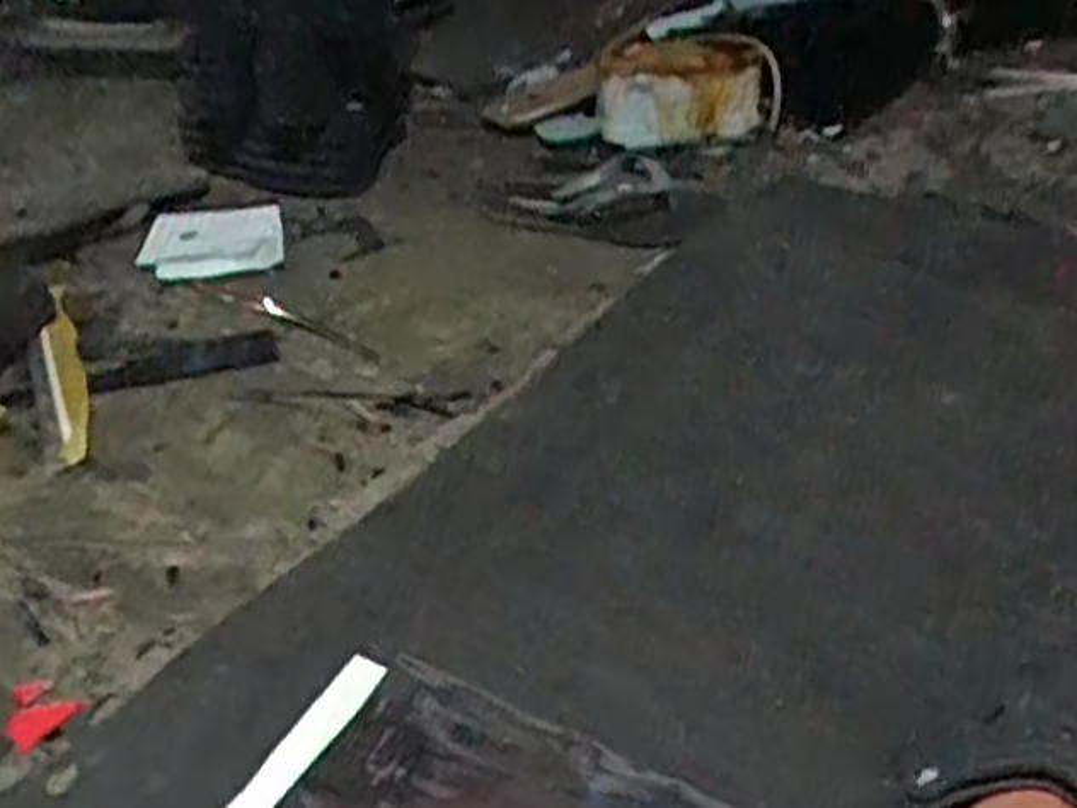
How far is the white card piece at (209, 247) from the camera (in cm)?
122.3
